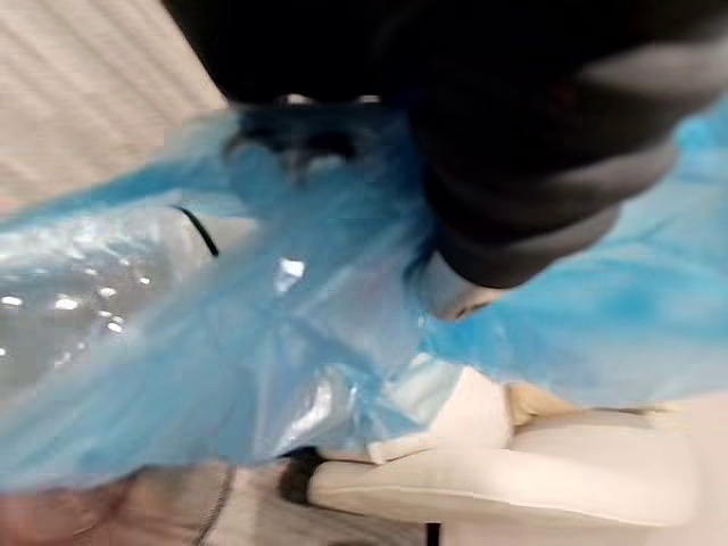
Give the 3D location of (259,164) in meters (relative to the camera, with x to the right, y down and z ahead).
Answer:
(-0.041, -0.042, 0.122)

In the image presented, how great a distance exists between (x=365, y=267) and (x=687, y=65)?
0.285 feet

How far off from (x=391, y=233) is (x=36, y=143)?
793mm

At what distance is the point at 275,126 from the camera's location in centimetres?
10.3

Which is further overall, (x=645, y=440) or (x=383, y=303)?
(x=645, y=440)

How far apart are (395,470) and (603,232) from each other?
669 mm

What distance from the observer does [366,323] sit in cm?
12.6

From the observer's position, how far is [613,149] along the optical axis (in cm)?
4.3

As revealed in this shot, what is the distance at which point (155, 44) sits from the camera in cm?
86.6

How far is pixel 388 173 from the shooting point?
0.101 metres

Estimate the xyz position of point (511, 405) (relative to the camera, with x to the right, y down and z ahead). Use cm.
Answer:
(35.0, 31.5, 89.1)

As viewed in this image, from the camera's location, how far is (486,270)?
0.068 m

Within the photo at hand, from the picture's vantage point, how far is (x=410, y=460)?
2.073 feet

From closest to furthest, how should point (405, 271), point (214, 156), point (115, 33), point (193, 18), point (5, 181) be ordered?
point (193, 18), point (405, 271), point (214, 156), point (5, 181), point (115, 33)

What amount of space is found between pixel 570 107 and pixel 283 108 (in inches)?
3.16

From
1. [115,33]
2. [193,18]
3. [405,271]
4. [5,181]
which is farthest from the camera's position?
[115,33]

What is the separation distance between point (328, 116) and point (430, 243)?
0.152ft

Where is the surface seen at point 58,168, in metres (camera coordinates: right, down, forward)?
(-0.558, -0.201, 0.607)

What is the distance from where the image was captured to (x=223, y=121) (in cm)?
14.0

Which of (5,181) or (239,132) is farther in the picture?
(5,181)

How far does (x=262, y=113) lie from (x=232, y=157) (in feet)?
0.135

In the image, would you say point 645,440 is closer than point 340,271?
No

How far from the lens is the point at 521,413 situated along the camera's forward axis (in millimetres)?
888
